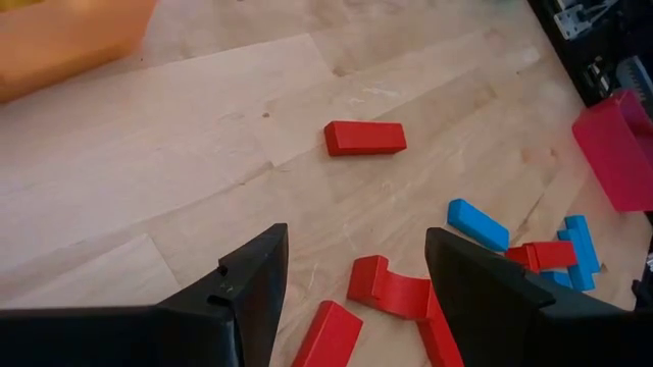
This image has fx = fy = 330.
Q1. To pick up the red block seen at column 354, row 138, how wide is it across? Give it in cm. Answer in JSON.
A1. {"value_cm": 2.7}

